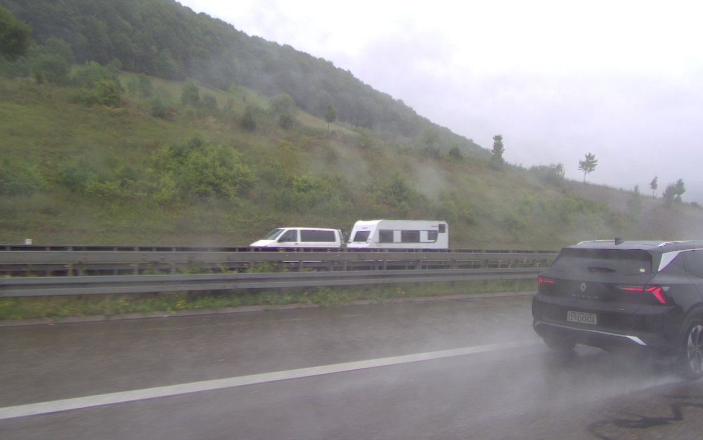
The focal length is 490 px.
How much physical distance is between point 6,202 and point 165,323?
24513 mm

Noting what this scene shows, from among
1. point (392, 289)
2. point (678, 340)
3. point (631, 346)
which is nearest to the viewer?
point (631, 346)

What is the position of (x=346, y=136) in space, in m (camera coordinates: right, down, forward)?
(-0.73, -10.49, 64.71)

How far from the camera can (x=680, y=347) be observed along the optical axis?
548cm

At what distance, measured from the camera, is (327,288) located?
37.0 ft

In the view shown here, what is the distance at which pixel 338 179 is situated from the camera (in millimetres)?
46126

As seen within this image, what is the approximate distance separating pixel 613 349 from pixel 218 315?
7.41 m

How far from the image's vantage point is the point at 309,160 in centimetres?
5341

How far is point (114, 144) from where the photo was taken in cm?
4111

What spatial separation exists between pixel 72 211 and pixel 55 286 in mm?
24159

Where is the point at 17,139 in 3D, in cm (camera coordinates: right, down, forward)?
(-2538, -591, 3650)

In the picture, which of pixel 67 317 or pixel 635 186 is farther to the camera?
pixel 635 186

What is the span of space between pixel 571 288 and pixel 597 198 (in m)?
72.6

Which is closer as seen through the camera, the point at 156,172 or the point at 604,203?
the point at 156,172

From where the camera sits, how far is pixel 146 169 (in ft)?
124

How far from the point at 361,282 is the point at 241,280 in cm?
324

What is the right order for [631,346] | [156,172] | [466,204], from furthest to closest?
[466,204] → [156,172] → [631,346]

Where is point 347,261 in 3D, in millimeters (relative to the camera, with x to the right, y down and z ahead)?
(-134, 1119, 13828)

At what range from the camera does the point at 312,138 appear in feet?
195

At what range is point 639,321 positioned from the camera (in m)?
4.87

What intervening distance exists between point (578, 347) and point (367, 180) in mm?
45336

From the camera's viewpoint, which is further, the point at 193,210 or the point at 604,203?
the point at 604,203

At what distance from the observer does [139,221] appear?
30754 millimetres
